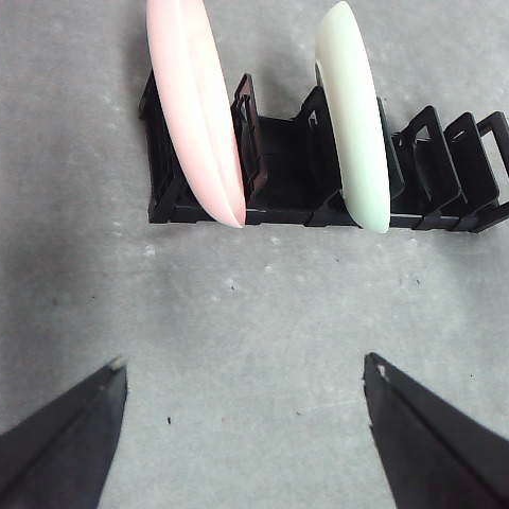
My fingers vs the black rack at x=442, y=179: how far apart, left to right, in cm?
20.1 to the right
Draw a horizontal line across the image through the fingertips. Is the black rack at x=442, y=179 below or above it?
above
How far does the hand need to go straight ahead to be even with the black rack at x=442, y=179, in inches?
15.4
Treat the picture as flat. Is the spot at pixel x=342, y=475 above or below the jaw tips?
below
